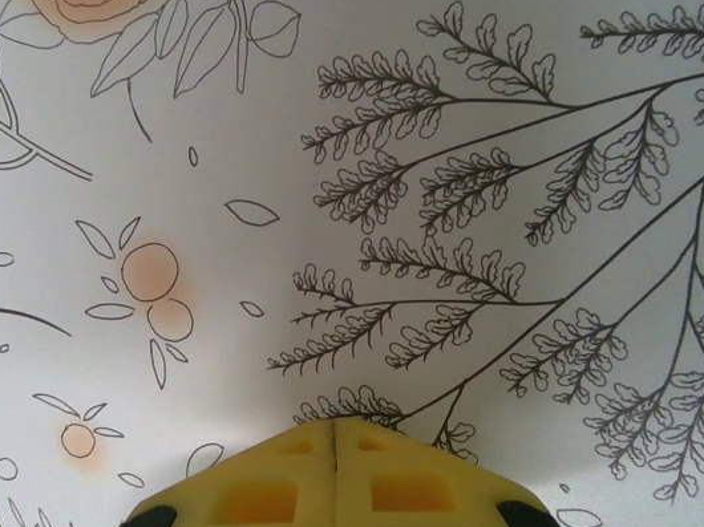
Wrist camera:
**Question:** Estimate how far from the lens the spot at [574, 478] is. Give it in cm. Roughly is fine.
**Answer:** 9 cm

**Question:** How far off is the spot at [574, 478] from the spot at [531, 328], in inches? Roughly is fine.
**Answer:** 1 in

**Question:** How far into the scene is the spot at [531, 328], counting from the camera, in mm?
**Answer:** 85 mm

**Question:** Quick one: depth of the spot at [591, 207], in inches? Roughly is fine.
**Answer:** 3 in

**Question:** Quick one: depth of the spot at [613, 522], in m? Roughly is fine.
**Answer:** 0.09 m

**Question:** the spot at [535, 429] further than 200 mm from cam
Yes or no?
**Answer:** no

